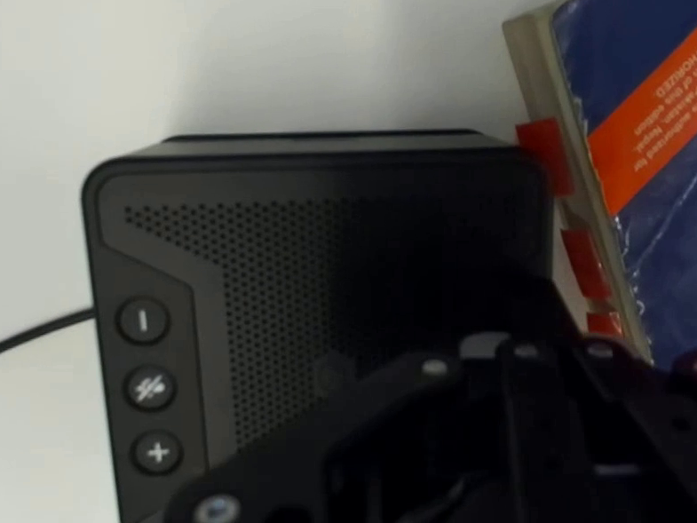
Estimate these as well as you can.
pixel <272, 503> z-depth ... 89 mm
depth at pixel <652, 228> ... 195 mm
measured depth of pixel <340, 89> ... 225 mm
